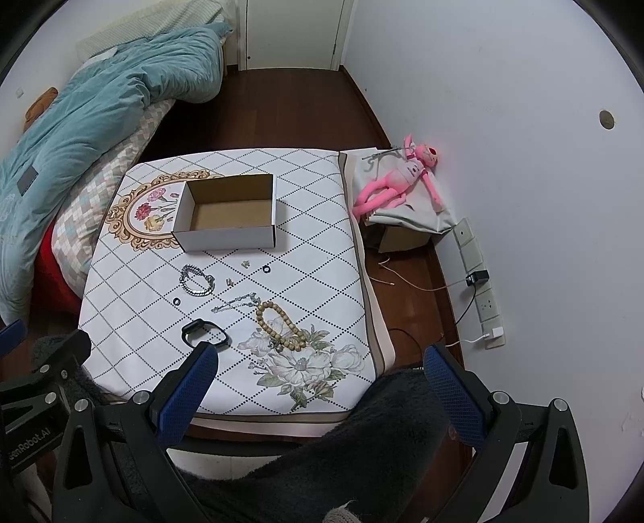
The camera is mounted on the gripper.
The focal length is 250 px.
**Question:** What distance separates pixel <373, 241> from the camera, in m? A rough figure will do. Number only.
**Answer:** 0.85

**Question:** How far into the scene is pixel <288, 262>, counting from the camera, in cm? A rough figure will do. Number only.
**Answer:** 43

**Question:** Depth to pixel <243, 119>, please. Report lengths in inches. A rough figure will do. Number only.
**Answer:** 49

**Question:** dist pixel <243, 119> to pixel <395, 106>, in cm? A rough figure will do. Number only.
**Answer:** 89

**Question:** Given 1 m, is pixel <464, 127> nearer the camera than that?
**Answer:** yes

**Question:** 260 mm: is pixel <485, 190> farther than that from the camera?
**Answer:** yes

